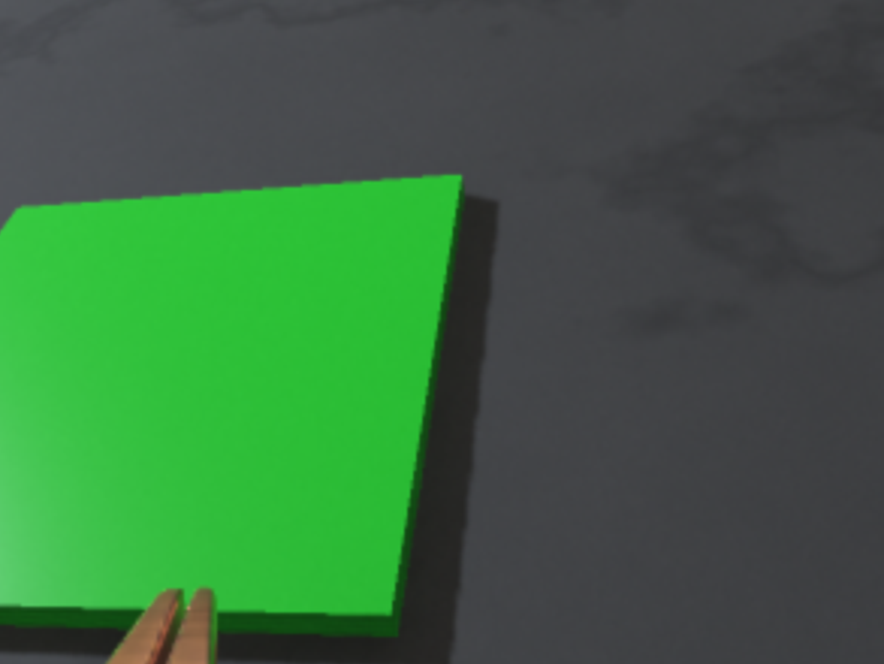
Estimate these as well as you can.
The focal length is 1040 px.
Lining up the fingers on the spot at 454,336 means moving them 29 mm to the right and 7 mm up.
The separation between the fingertips and the tile seen at 149,424 measures 61 mm.
Ignoring sideways offset, the spot at 454,336 is ahead of the fingertips along the approach axis by 72 mm.
